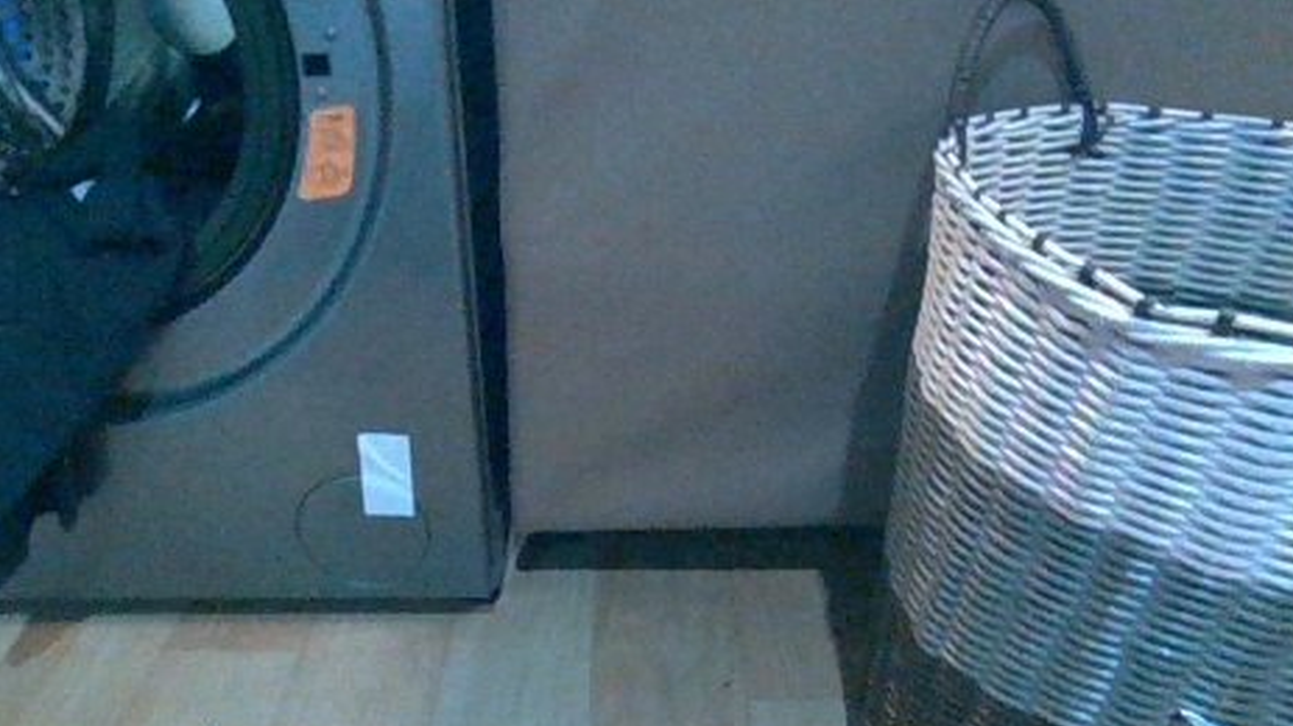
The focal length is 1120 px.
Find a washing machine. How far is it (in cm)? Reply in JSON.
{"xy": [272, 383], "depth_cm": 81.2}
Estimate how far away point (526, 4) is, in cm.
70.0
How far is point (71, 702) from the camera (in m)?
0.914
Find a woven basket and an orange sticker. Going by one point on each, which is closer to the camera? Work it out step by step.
Woven basket: pixel (1182, 490), depth ≈ 54.4 cm
Orange sticker: pixel (328, 180), depth ≈ 76.8 cm
Comparison: 54.4 < 76.8
Closer to the camera: woven basket
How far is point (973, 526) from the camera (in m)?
0.643
